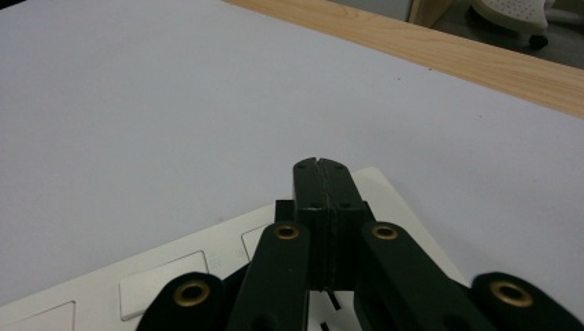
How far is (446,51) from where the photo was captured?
0.843ft

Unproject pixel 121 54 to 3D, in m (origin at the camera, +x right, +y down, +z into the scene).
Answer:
(-0.139, -0.092, 0.244)

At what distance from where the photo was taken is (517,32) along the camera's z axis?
54.28 inches

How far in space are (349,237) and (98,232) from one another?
4.98 inches

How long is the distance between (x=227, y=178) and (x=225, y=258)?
6.0 cm

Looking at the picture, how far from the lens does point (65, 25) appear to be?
0.28 m

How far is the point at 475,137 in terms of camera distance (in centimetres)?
16.8

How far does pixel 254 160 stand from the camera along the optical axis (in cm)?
16.5

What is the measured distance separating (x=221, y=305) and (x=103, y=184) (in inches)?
5.41

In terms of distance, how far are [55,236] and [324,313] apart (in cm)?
13.5

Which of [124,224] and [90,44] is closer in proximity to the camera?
[124,224]

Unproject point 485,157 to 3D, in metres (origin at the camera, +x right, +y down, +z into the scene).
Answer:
(0.104, -0.004, 0.158)

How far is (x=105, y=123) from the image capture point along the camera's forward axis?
191 millimetres

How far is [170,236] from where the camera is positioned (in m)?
0.14

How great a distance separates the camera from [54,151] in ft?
0.58

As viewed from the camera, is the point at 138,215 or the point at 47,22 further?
the point at 47,22

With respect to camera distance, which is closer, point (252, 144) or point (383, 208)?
point (383, 208)

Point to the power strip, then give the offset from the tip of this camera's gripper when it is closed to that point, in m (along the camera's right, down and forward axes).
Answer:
[146, 286], offset (-0.057, 0.032, -0.013)
